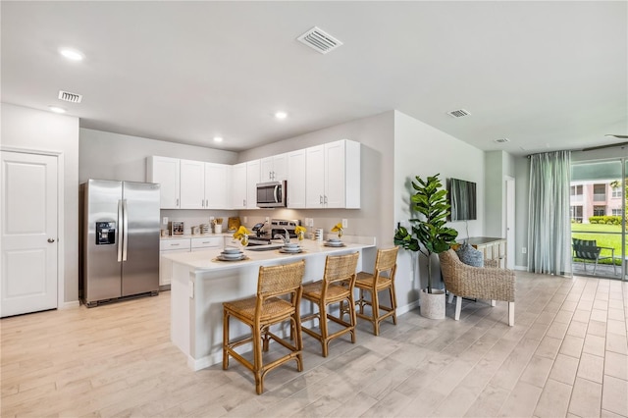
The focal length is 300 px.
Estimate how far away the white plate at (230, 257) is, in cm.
272.9
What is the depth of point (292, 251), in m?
3.223
